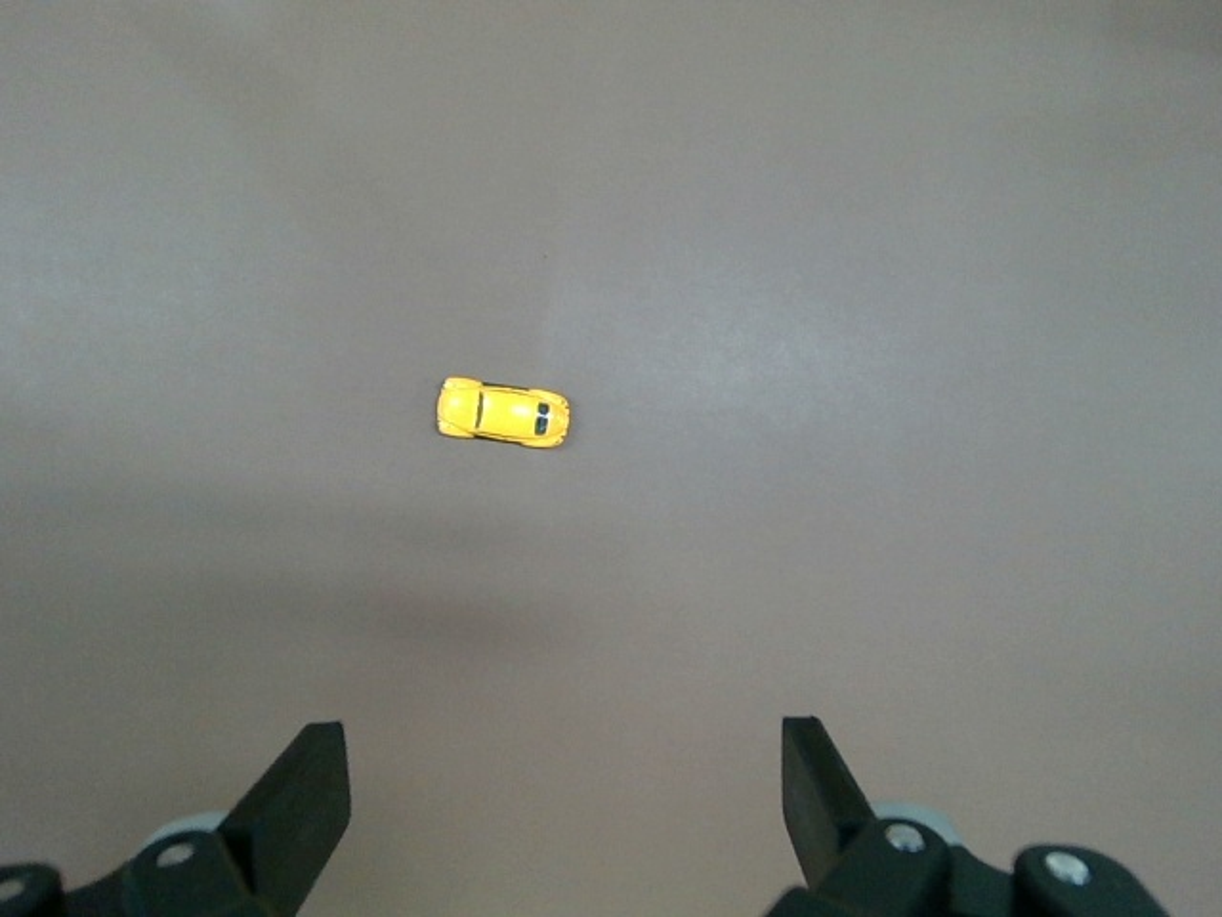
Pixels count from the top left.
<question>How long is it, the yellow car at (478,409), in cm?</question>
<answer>10.3 centimetres</answer>
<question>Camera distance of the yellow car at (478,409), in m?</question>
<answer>0.573 metres</answer>
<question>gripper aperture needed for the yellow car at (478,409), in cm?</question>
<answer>4.3 centimetres</answer>
